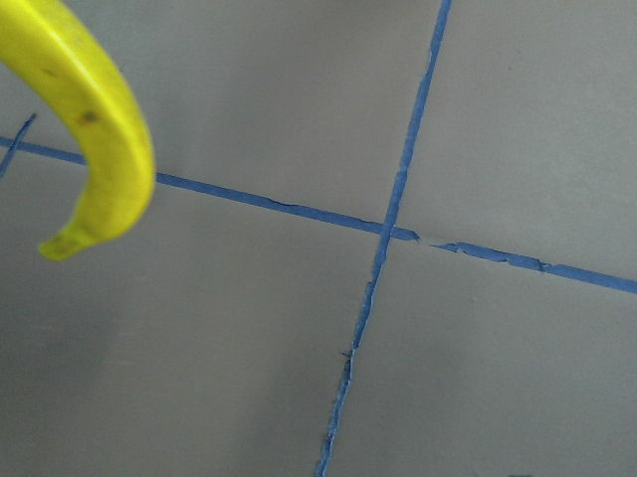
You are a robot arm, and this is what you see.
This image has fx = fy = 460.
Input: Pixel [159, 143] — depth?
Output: About 0.459 meters from the camera.
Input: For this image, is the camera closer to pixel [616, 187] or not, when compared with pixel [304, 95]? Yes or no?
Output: yes
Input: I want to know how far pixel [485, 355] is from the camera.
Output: 0.355 meters.
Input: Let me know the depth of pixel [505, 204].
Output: Roughly 0.391 meters from the viewpoint.
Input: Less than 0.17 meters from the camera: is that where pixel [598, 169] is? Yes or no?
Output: no
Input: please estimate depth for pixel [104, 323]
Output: I'd say 0.405 meters.
